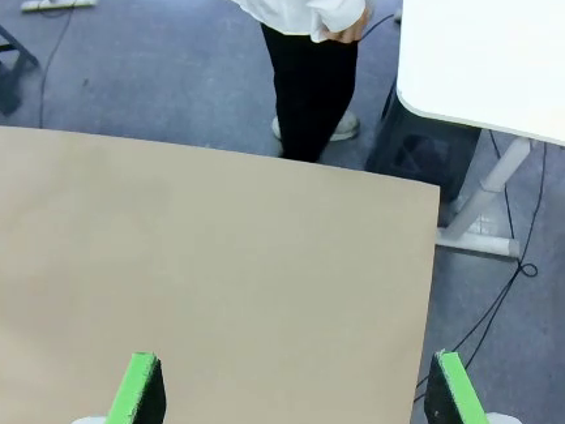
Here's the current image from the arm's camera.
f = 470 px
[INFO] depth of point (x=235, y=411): 0.572 meters.
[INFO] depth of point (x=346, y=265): 0.637 meters.
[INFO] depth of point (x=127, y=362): 0.605 meters.
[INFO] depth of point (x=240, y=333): 0.611 meters.
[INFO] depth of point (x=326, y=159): 1.705 meters.
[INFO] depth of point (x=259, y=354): 0.599 meters.
